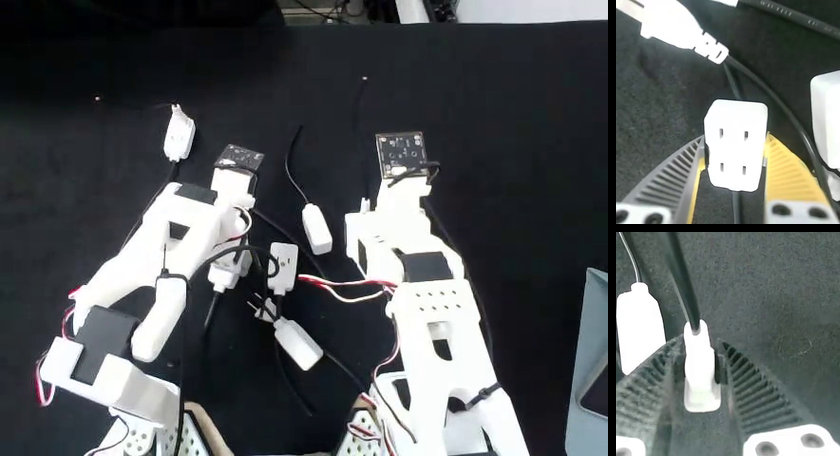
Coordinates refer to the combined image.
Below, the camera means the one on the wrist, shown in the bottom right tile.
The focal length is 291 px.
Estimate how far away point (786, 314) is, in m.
0.185
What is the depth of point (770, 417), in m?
0.087
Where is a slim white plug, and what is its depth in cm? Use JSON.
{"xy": [699, 381], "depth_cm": 12.0}
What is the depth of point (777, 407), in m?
0.091
